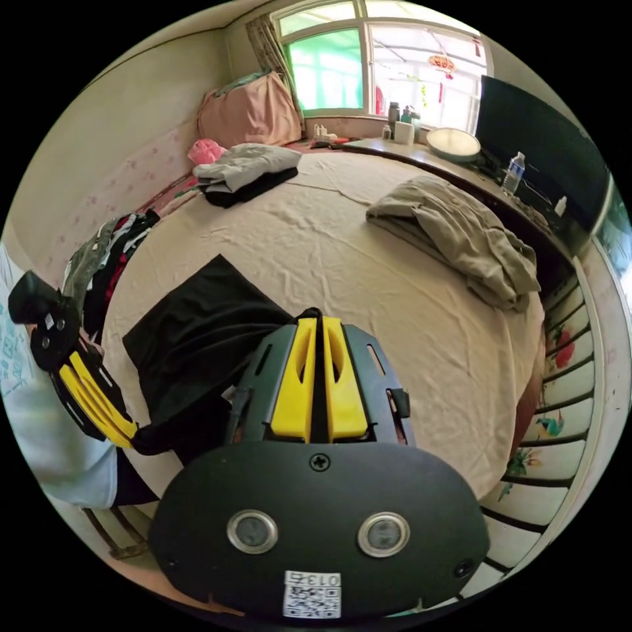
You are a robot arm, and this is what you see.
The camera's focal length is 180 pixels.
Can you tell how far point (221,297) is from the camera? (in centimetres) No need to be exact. 31 cm
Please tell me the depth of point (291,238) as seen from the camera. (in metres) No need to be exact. 0.37 m
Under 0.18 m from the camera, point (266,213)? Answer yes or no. no
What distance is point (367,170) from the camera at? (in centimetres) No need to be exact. 55 cm
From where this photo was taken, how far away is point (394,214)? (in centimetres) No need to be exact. 33 cm
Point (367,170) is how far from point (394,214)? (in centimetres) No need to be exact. 42 cm
